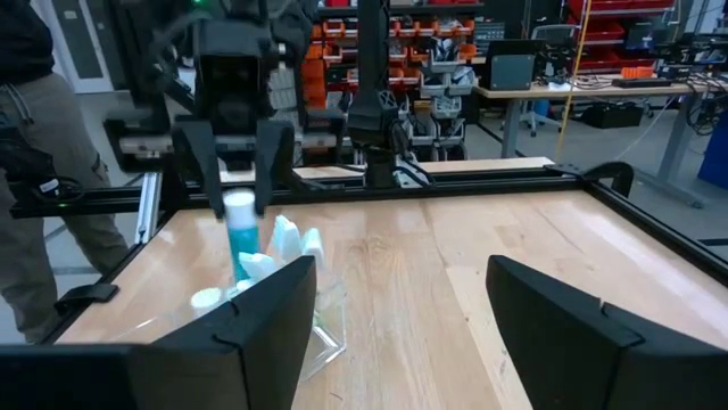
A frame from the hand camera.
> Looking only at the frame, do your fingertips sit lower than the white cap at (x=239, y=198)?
Yes.
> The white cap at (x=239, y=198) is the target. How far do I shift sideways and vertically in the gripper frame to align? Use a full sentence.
It's 3.8 inches left and 1.1 inches down in the gripper's frame.
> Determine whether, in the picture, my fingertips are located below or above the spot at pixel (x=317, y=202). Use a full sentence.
The fingertips appear below the spot at pixel (x=317, y=202) in the picture.
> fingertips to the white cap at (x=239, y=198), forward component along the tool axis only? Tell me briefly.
Around 5.5 inches to go.
